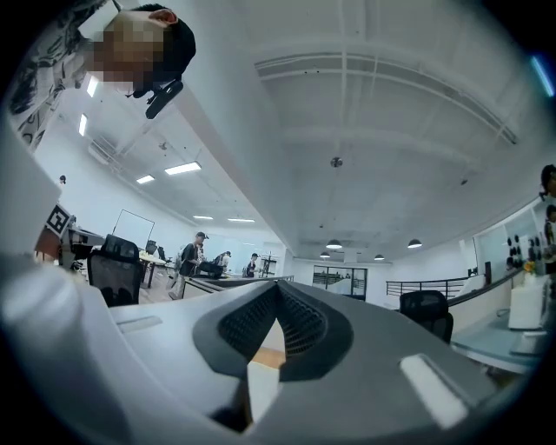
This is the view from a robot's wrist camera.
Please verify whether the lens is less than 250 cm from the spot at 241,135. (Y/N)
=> Y
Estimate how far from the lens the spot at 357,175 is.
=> 278.0 cm
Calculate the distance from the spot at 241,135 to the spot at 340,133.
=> 183.0 cm
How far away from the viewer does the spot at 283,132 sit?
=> 223.6 cm
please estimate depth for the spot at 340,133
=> 202.0 cm
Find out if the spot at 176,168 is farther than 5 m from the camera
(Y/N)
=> N
